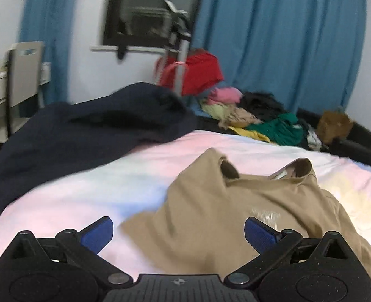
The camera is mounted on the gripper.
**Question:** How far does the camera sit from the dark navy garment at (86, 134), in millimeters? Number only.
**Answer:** 353

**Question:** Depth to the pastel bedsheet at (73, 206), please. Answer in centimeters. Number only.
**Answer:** 26.5

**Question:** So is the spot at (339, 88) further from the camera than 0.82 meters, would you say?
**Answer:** yes

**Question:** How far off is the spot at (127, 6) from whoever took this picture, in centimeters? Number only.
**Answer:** 136.2

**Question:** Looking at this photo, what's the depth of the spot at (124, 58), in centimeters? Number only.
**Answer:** 151.2

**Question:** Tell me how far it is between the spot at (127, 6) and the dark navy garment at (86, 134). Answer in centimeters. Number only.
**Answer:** 160.2

